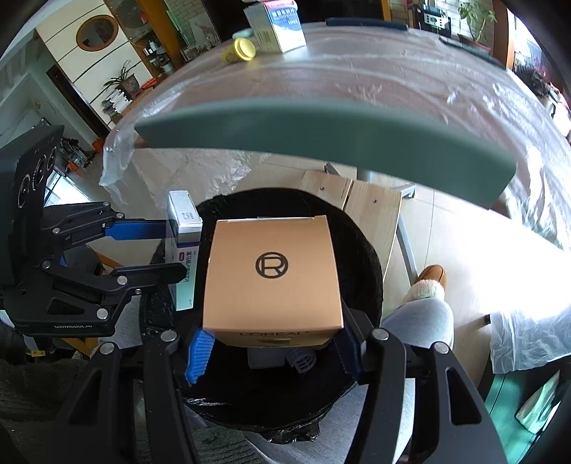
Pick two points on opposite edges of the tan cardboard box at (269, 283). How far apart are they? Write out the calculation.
Physical span ≈ 6.0 cm
Endpoints: (205, 286), (338, 280)
Apparent span = √((338 - 205)² + (286 - 280)²) = 133 px
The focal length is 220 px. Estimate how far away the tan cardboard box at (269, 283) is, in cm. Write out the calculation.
Depth = focal length × physical span / apparent span = 220 × 6.0 / 133 = 9.9 cm
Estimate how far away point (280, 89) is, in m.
0.147
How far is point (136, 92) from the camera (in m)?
1.700
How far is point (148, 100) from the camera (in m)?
0.271
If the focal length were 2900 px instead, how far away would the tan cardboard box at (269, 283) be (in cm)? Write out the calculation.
Depth = focal length × physical span / apparent span = 2900 × 6.0 / 133 = 130.8 cm
